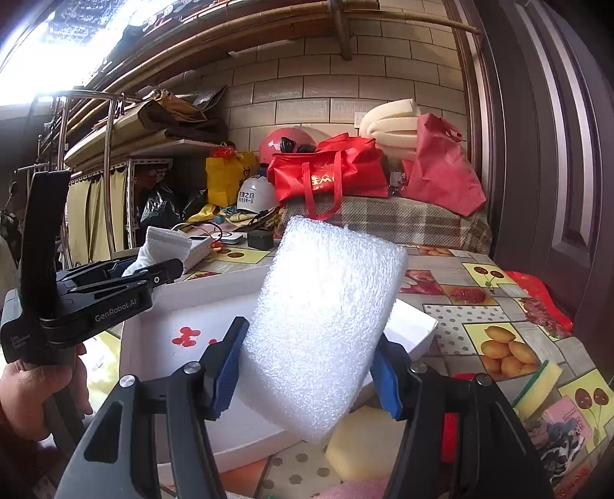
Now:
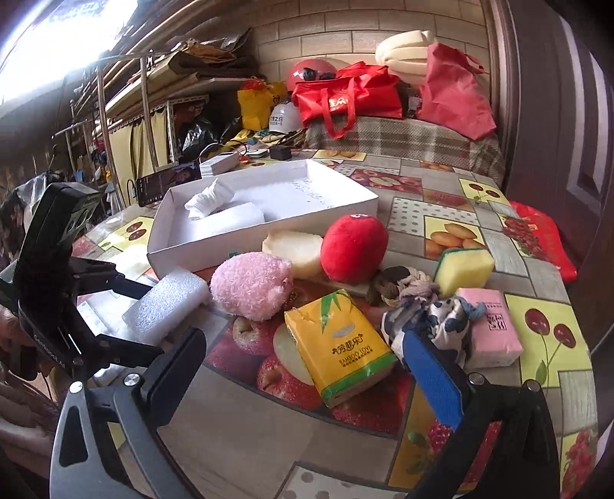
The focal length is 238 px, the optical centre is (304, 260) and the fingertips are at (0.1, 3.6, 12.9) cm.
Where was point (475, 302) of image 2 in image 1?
[562, 419]
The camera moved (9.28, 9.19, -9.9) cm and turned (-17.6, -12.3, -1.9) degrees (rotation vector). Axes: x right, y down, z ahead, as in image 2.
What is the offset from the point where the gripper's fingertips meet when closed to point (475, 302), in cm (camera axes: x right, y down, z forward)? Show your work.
Match in image 1: (562, 419)
Lens distortion: too large to triangulate
Depth by eye ≈ 15.5 cm
Right of the camera ≈ 14.0 cm
Down from the camera ≈ 3.5 cm
Offset = (right, down, depth) − fingertips = (14.0, 3.5, 15.5) − (0.1, 3.6, 12.9) = (13.9, -0.1, 2.6) cm
Between the fingers? no
